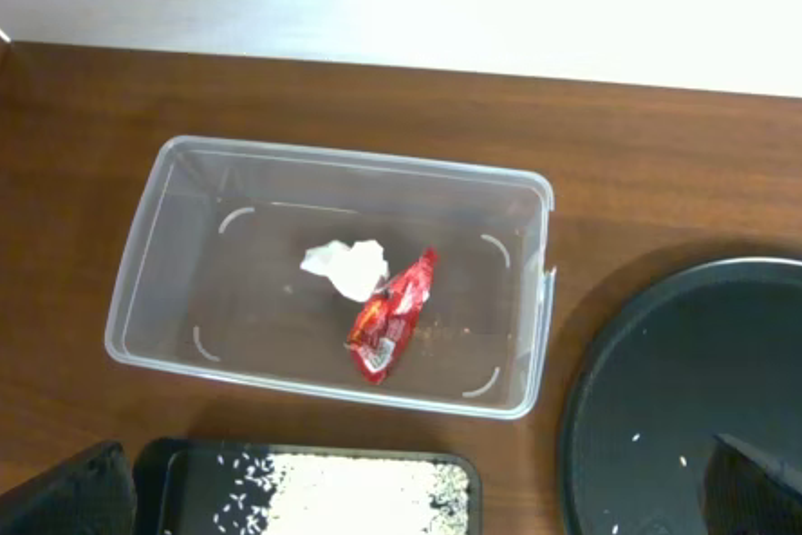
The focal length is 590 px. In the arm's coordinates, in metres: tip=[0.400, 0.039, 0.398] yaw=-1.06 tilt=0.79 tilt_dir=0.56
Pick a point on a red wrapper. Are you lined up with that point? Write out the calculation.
Red wrapper: pixel (376, 340)
Going straight down, the gripper lands at: (441, 468)
Offset right in the picture ≈ -0.054 m
Offset up in the picture ≈ 0.100 m
Picture right, in the arm's axes = (cos(yaw), sin(yaw)) = (cos(-1.06), sin(-1.06)) = (0.489, -0.872)
Picture up, in the arm's axes = (-sin(yaw), cos(yaw)) = (0.872, 0.489)
Move = offset right · picture right + offset up · picture up = -0.054 · (0.489, -0.872) + 0.100 · (0.872, 0.489) = (0.061, 0.096) m
New position = tip + move = (0.400, 0.039) + (0.061, 0.096) = (0.461, 0.135) m
Distance to move = √(0.061² + 0.096²) = 0.114 m
Lined up (within 0.02 m)? 0.114 ≥ 0.02, so no
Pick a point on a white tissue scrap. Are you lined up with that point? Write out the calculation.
White tissue scrap: pixel (353, 264)
Going straight down, the gripper lands at: (441, 468)
Offset right in the picture ≈ -0.075 m
Offset up in the picture ≈ 0.162 m
Picture right, in the arm's axes = (cos(yaw), sin(yaw)) = (cos(-1.06), sin(-1.06)) = (0.489, -0.872)
Picture up, in the arm's axes = (-sin(yaw), cos(yaw)) = (0.872, 0.489)
Move = offset right · picture right + offset up · picture up = -0.075 · (0.489, -0.872) + 0.162 · (0.872, 0.489) = (0.105, 0.145) m
New position = tip + move = (0.400, 0.039) + (0.105, 0.145) = (0.505, 0.184) m
Distance to move = √(0.105² + 0.145²) = 0.179 m
Lined up (within 0.02 m)? 0.179 ≥ 0.02, so no
